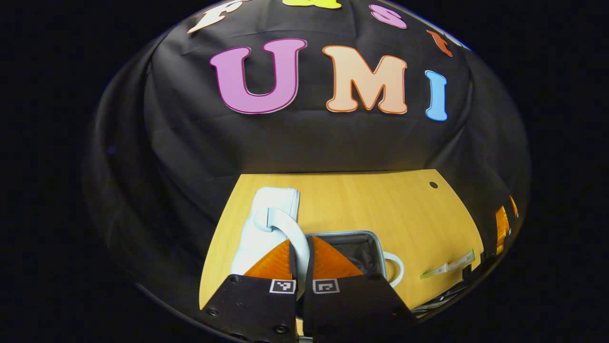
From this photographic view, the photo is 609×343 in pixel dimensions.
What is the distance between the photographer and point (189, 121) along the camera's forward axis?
0.433 meters

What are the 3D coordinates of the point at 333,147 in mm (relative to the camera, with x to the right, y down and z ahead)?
(113, -117, 569)

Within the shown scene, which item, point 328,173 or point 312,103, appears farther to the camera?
point 328,173

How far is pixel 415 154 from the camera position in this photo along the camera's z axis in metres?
0.587

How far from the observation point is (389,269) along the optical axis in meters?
0.304

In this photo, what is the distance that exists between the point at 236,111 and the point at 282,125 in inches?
6.95

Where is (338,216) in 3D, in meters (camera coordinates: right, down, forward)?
(0.113, 0.157, 0.485)

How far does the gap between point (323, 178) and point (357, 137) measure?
23.6 centimetres

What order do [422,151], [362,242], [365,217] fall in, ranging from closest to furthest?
1. [362,242]
2. [365,217]
3. [422,151]

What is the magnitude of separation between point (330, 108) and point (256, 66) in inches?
11.44

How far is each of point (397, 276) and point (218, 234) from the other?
58.1cm

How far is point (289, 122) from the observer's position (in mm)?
490

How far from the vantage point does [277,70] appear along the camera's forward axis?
0.347 m

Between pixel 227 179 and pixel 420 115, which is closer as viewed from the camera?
pixel 420 115

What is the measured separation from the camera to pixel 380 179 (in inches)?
24.44

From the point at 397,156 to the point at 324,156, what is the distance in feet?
1.125

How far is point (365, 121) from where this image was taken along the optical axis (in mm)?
492

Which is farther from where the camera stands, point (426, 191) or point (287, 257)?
point (426, 191)

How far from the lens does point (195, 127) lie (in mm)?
459

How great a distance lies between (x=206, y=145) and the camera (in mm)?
522

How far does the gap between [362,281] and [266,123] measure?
531 mm

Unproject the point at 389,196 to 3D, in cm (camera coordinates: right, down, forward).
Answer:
(34.1, 9.9, 53.7)

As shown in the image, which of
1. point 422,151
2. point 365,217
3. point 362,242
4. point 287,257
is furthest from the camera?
point 422,151
